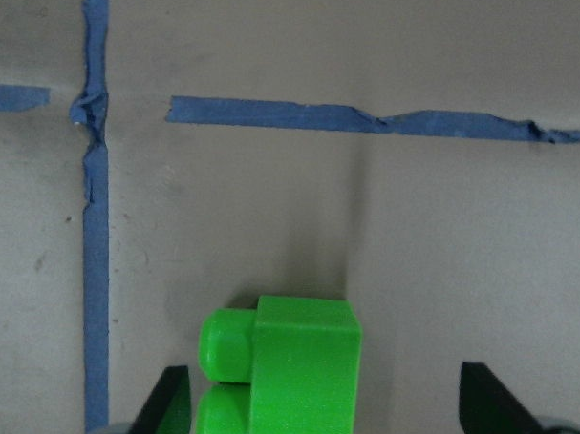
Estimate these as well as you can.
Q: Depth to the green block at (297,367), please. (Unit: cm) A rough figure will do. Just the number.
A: 15
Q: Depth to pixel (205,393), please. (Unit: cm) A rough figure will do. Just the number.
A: 17
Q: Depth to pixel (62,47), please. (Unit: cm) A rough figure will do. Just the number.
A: 17
